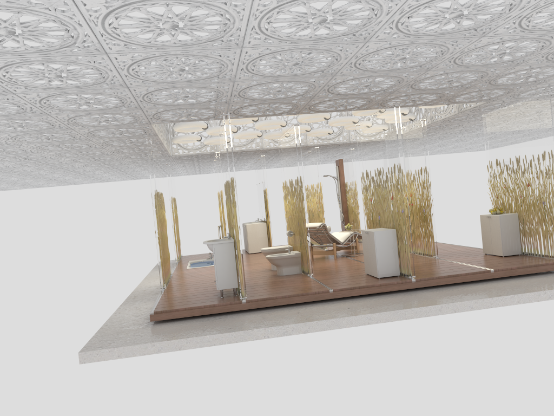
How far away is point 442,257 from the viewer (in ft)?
29.6

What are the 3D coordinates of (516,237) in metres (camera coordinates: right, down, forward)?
(4.17, 0.51, 8.34)

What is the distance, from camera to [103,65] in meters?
4.72

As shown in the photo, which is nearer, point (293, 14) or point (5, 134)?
point (293, 14)

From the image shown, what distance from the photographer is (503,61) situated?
19.6 ft

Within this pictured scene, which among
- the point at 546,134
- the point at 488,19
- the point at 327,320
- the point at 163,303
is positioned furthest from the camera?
the point at 546,134

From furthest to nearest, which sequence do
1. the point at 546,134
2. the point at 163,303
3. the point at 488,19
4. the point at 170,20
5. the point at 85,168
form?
the point at 85,168 → the point at 546,134 → the point at 163,303 → the point at 488,19 → the point at 170,20

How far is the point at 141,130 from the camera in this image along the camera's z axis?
334 inches

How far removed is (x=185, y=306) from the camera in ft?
21.8

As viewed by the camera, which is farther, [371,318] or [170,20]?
[371,318]

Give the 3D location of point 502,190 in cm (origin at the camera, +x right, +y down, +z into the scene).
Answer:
(411, -31, 873)

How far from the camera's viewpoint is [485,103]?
913 centimetres

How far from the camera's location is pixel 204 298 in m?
7.11

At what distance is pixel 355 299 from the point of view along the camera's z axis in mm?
6792

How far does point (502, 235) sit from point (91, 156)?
894 centimetres

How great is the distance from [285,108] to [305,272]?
2.81 metres

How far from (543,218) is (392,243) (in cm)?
259

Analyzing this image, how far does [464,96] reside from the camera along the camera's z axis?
8.11 metres

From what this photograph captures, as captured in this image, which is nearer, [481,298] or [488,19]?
[488,19]

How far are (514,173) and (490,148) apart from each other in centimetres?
83

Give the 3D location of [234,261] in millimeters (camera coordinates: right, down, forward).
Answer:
(-619, 785, 6995)

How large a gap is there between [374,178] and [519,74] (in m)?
2.61

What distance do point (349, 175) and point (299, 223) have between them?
18.3 ft
